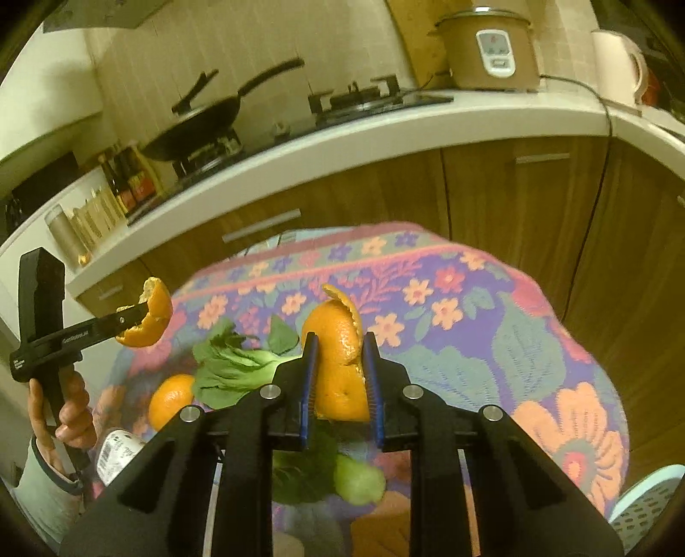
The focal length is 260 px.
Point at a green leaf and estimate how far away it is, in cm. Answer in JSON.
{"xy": [284, 339], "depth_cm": 22.3}
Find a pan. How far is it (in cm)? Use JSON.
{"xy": [198, 126], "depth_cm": 47.9}
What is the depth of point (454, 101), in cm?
35.2
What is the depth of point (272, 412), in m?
0.071
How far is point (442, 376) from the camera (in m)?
0.156
